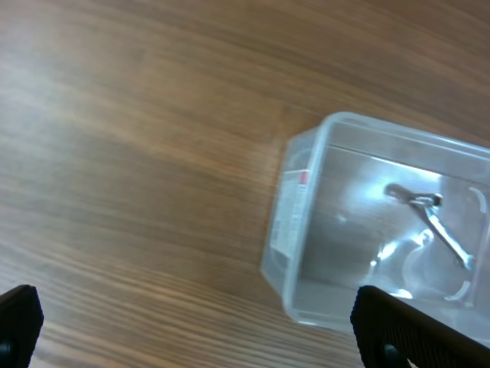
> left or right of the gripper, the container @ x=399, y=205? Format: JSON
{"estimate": "right"}
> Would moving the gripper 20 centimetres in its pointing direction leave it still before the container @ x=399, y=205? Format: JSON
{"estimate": true}
